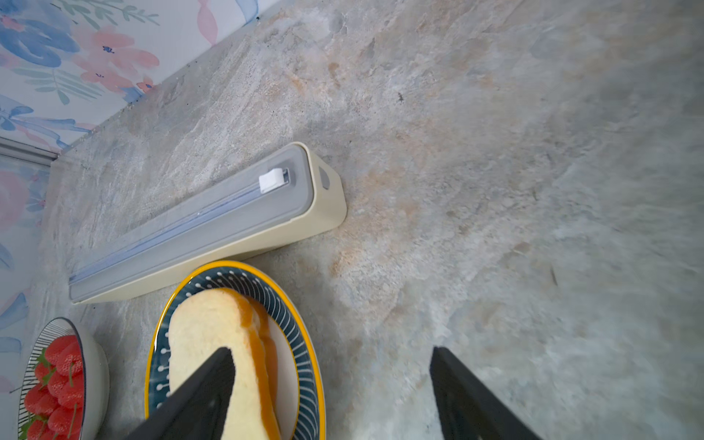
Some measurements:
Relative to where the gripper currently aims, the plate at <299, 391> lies 31 mm to the left and 114 mm down.
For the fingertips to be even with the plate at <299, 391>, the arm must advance 56 mm.
